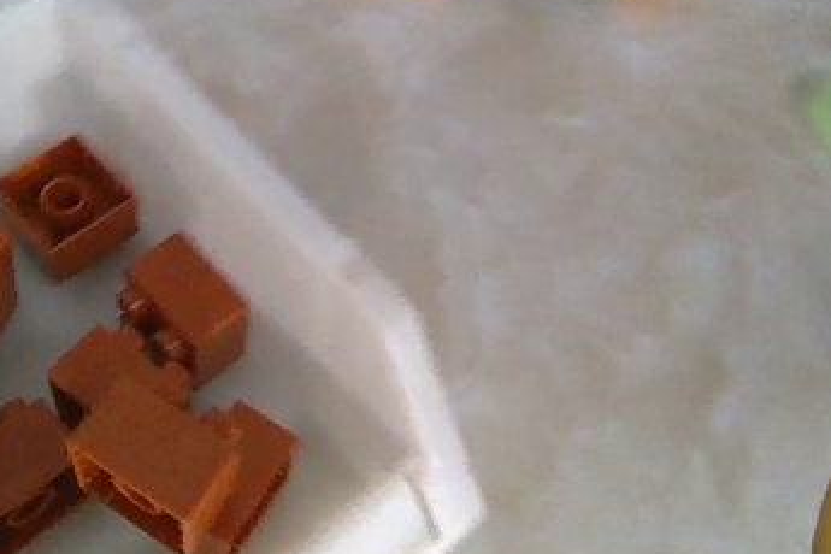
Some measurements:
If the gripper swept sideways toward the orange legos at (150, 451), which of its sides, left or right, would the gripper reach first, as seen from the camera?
right
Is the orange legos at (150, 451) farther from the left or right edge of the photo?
right
